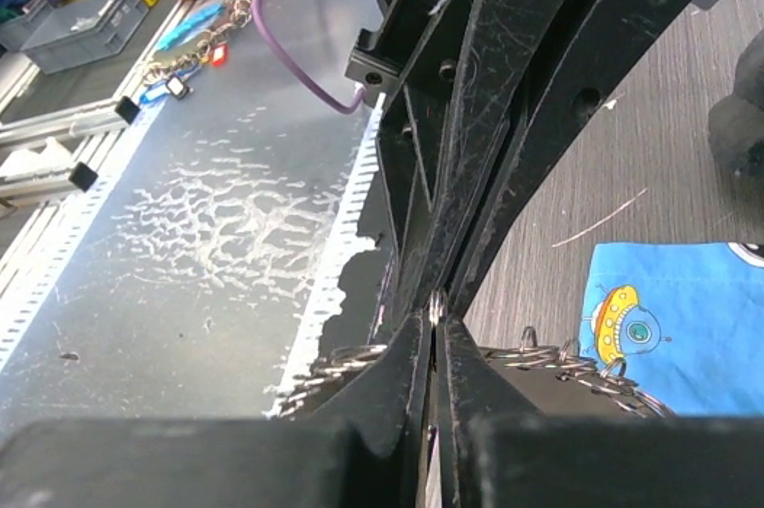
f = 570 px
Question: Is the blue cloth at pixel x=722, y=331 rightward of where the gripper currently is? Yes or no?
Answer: Yes.

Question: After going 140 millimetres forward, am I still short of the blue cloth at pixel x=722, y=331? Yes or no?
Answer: No.

